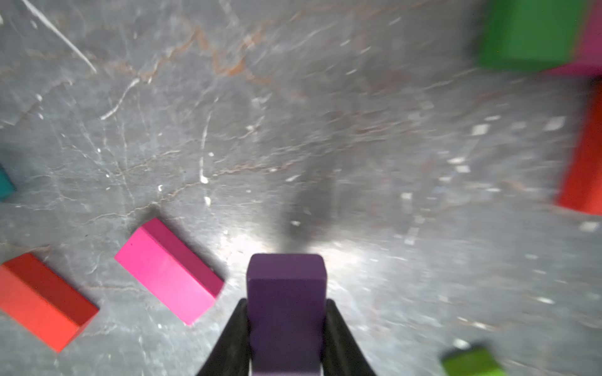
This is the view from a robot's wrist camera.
How long is the magenta block located at <157, 259> please?
5.9 cm
Depth-wise, which is further back, the magenta block located at <157, 259> or the dark purple rectangle block located at <285, 278>?
the magenta block
